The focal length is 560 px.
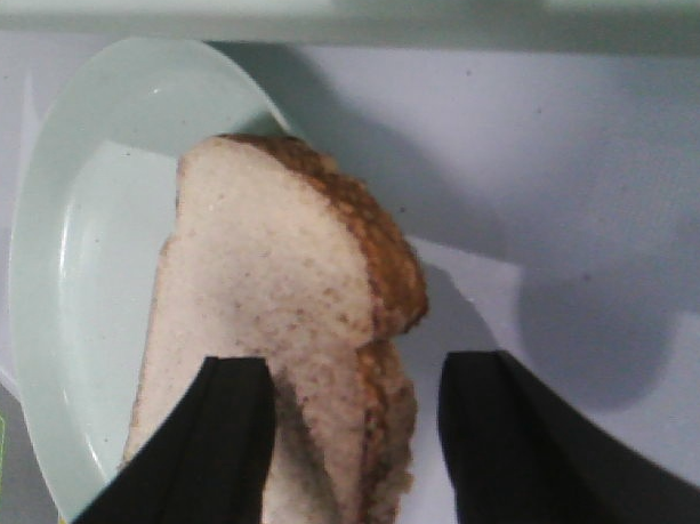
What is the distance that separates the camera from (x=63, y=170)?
22.0 centimetres

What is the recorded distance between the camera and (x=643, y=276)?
0.347 ft

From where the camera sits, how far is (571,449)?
0.253ft

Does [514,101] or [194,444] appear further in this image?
[514,101]

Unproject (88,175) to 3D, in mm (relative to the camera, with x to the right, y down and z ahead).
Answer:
(-98, -33, 212)

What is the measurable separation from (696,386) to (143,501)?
94 mm

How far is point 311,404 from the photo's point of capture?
11.3cm

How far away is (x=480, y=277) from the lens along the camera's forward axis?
0.126 meters

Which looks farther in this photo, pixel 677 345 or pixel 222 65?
pixel 222 65

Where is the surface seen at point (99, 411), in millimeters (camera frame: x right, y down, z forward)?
(-100, 60, 229)

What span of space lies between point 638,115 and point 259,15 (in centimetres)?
7.1

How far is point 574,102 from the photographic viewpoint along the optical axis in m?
0.111

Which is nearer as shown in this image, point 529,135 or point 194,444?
point 194,444

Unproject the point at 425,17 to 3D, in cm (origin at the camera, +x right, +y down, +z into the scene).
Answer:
(1.0, -3.1, 7.2)

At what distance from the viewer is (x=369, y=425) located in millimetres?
105

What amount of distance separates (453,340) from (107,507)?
8.1 cm

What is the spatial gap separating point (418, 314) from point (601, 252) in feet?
0.125

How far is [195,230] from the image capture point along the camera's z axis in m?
0.145

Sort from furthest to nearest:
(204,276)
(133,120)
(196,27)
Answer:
(133,120), (204,276), (196,27)

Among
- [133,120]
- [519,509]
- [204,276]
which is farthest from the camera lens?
[133,120]

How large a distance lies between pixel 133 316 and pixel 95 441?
0.204 ft

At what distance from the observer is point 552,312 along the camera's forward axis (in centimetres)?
11.6

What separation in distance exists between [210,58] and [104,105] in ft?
0.194
